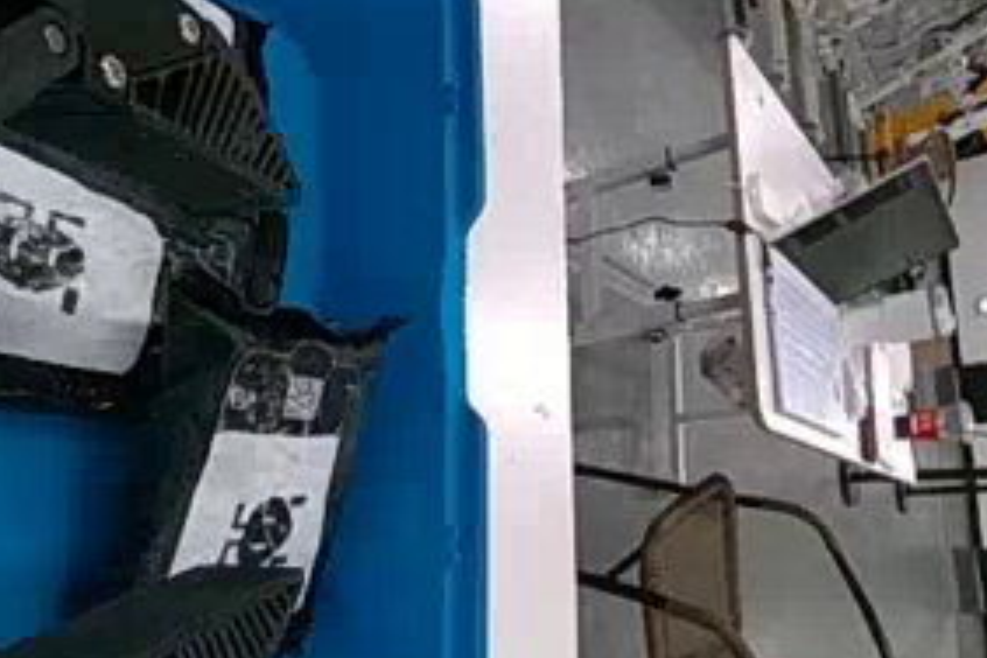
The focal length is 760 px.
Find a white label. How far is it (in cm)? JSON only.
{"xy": [43, 253], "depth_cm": 20.4}
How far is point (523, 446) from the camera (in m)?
0.447
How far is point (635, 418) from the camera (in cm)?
221.2
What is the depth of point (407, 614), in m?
0.282
